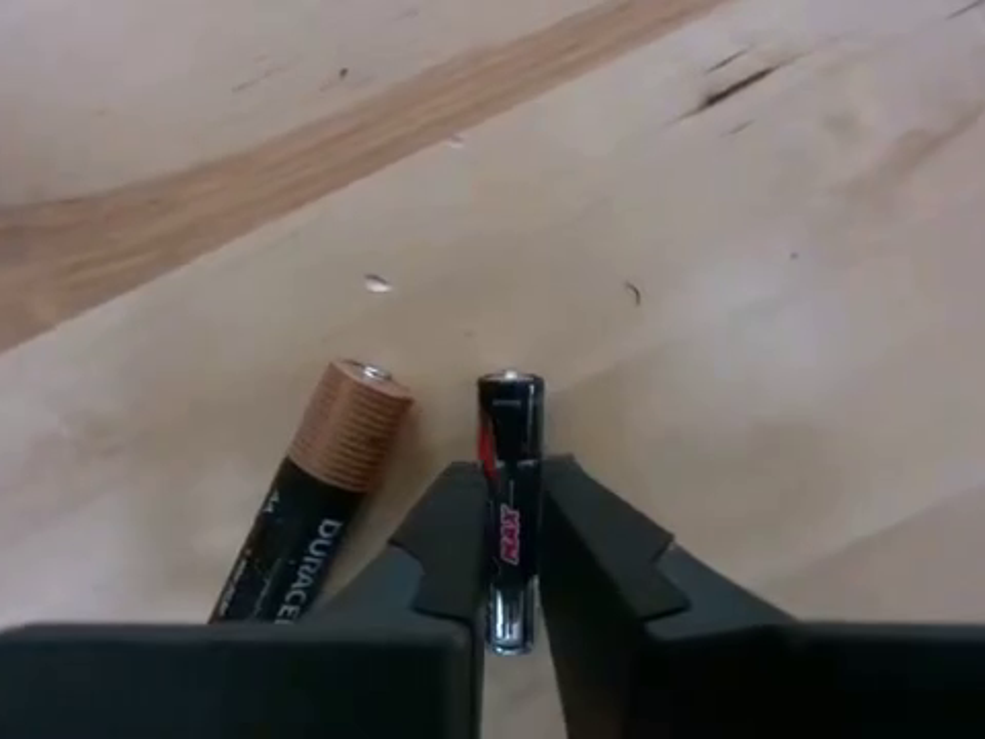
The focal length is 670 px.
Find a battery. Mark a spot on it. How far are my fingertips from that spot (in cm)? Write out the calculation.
Where the fingertips would meet: pixel (517, 491), depth ~ 11.0 cm
Battery: pixel (331, 471), depth ~ 8.1 cm
Forward = object depth - fingertip depth = 8.1 - 11.0 = -2.9 cm
Right of the fingertips ~ -2.5 cm
Down from the fingertips ~ -0.7 cm
Distance = sqrt(forward**2 + right**2 + down**2) = sqrt((-2.9)**2 + (-2.5)**2 + (-0.7)**2) = 3.9 cm
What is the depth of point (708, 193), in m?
0.084
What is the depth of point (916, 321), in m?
0.085
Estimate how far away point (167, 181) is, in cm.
8.6
